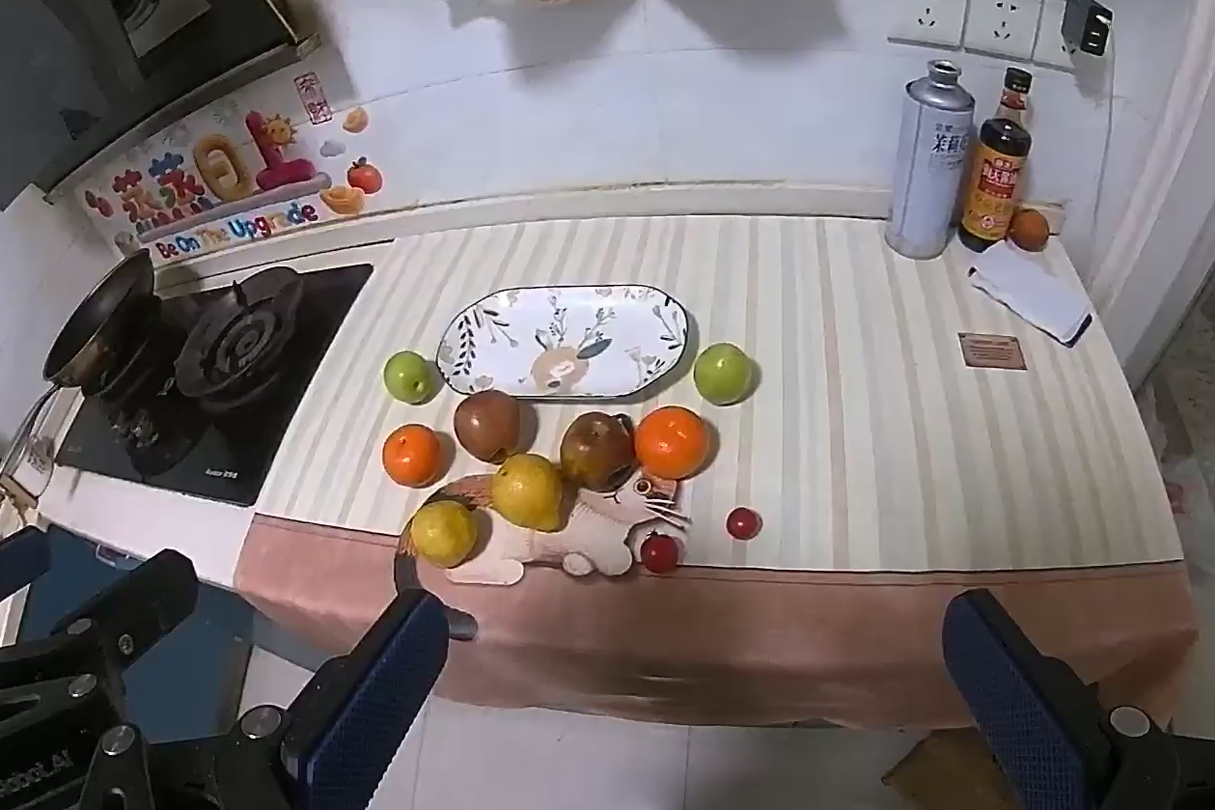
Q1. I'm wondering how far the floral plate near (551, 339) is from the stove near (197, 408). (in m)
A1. Close to 0.573 meters.

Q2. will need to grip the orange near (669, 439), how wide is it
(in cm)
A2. Somewhere near 6.5 centimeters.

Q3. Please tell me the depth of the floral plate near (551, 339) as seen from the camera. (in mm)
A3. Somewhere near 645 millimeters.

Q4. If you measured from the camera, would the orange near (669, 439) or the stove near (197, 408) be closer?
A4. The orange is closest.

